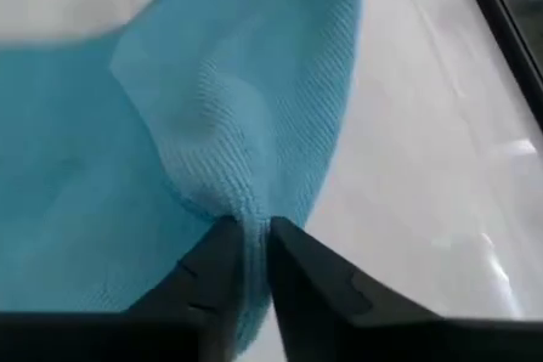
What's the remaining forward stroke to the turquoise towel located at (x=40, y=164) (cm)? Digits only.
12.3
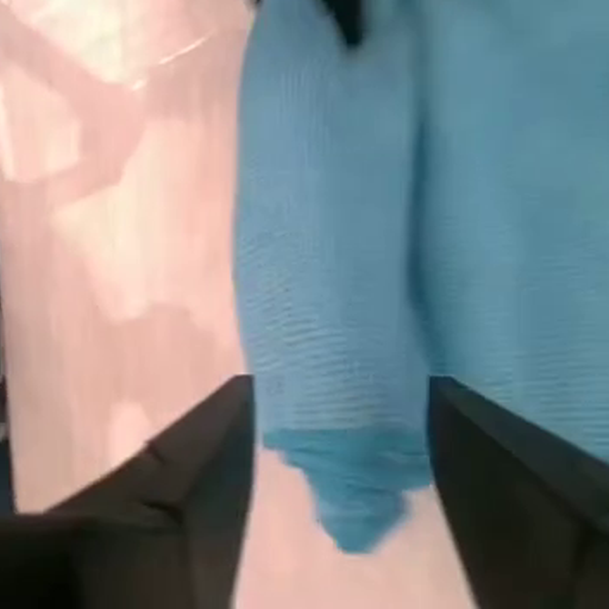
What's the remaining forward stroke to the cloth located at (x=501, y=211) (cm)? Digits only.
5.0
